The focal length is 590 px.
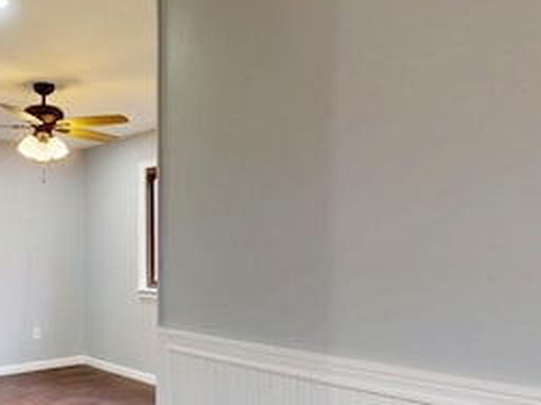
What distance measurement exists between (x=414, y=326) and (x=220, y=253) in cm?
64

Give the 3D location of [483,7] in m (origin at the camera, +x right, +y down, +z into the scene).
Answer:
(0.40, -0.38, 1.35)

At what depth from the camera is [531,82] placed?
1.27m

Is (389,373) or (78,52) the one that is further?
(78,52)

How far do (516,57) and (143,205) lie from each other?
4.52m

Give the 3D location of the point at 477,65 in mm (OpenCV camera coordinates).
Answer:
(394, -267, 1347)

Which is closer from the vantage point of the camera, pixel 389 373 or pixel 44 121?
pixel 389 373

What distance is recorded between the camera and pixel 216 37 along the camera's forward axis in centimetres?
188

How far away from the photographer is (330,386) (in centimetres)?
151

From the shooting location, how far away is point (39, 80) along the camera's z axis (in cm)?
379

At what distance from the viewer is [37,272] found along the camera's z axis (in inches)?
224

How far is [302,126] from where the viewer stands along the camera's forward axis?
164cm

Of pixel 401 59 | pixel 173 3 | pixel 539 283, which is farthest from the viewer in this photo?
pixel 173 3

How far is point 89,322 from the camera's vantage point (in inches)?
235

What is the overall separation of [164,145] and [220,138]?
0.28 metres

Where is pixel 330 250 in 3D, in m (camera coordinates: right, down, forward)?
(0.14, 0.13, 1.55)

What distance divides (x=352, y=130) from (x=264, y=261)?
1.40 feet

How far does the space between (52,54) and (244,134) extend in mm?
2077

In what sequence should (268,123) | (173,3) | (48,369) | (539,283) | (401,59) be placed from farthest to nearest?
(48,369) > (173,3) > (268,123) > (401,59) > (539,283)

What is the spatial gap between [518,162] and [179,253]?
1.05 metres

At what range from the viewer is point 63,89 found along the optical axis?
4.04 m

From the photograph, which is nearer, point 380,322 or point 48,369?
point 380,322

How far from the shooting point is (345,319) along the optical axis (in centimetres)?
151
